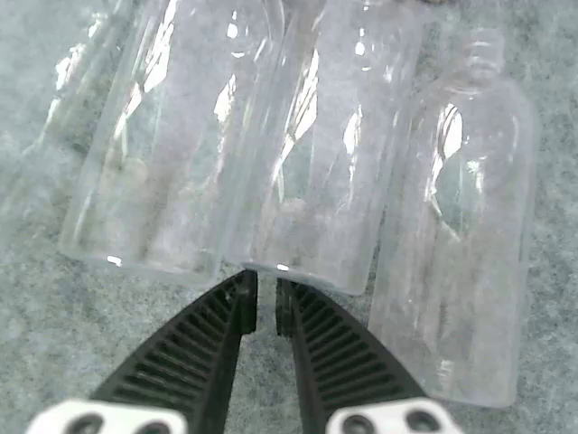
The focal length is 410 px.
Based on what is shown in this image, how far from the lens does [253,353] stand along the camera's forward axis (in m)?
0.14

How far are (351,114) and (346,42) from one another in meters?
0.03

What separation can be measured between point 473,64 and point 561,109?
0.129ft

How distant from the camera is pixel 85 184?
13.8 centimetres

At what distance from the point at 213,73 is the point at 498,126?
11.0 cm

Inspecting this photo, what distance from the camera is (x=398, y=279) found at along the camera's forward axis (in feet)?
0.49

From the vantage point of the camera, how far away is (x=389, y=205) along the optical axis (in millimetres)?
151

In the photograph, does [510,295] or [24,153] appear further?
[510,295]

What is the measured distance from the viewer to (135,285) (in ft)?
0.46

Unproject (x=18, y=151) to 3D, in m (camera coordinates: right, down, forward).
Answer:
(-0.090, -0.021, 0.131)

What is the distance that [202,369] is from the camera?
90 mm

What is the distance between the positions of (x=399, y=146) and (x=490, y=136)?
0.04 m

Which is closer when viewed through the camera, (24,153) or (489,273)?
(24,153)

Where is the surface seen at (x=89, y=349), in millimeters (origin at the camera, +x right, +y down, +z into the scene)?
(-70, 44, 137)

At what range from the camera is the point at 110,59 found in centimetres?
13.9

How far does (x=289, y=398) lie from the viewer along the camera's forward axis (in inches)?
5.53

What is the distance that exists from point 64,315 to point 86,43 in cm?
9.2

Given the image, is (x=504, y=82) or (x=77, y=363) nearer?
(x=77, y=363)

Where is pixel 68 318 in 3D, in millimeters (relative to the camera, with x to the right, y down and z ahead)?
(-77, 34, 137)

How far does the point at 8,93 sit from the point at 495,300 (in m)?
0.18

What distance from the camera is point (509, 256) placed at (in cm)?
15.3
